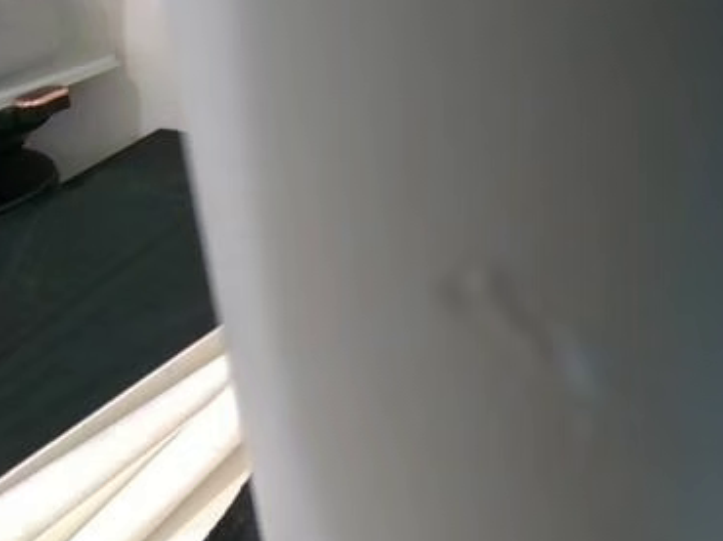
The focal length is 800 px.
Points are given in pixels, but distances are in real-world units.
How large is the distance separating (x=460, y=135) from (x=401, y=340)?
15mm

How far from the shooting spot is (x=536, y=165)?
4.7 cm

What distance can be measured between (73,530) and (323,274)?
373 mm

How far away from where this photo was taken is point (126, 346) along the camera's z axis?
563 mm

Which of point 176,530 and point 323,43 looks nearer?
point 323,43

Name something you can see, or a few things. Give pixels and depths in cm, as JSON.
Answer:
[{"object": "leg", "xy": [585, 336], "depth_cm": 5.0}]

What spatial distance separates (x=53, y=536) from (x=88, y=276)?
0.324m

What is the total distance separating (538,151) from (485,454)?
0.021 meters

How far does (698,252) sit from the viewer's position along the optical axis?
0.155 ft

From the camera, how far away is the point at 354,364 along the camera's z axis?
0.187 feet

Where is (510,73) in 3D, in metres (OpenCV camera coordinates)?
(0.009, -0.011, 0.046)

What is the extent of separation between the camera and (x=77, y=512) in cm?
39.0

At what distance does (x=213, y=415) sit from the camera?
0.440 meters

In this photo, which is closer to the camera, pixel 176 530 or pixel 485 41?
pixel 485 41

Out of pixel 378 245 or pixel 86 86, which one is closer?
pixel 378 245

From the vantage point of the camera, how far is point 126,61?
2.930ft

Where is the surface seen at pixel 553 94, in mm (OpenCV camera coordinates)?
(11, -10, 46)

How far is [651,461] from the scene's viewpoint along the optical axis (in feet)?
0.173
